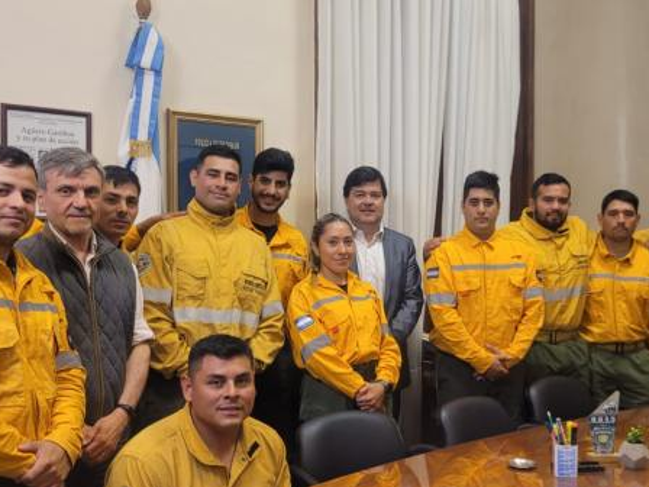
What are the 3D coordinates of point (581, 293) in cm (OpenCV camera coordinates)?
(139, 27, 423)

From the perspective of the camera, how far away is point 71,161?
257cm

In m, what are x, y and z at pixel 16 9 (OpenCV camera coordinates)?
(-1.37, -1.04, 3.51)

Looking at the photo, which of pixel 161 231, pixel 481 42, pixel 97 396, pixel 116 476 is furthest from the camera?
pixel 481 42

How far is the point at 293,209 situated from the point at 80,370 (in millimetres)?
2237

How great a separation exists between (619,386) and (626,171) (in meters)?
2.41

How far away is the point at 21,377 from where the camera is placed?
2.17 meters

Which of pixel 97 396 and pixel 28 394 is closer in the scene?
pixel 28 394

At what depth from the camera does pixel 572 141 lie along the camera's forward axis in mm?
6148

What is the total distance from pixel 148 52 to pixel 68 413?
2.06 meters

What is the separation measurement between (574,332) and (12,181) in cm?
314

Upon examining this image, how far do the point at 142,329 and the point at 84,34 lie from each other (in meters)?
1.63

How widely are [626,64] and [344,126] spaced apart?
276 centimetres

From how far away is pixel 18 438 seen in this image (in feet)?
6.86

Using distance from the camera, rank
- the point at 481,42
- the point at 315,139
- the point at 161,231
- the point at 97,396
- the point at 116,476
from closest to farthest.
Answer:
1. the point at 116,476
2. the point at 97,396
3. the point at 161,231
4. the point at 315,139
5. the point at 481,42

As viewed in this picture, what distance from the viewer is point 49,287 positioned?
2.34 m

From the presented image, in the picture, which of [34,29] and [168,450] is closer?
[168,450]

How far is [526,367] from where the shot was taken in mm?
4214

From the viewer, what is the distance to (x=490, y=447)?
295 centimetres

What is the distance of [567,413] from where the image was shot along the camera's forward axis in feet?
12.6

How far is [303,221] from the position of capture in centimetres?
456

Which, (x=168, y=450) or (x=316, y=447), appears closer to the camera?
(x=168, y=450)

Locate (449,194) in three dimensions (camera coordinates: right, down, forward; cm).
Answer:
(83, -32, 519)
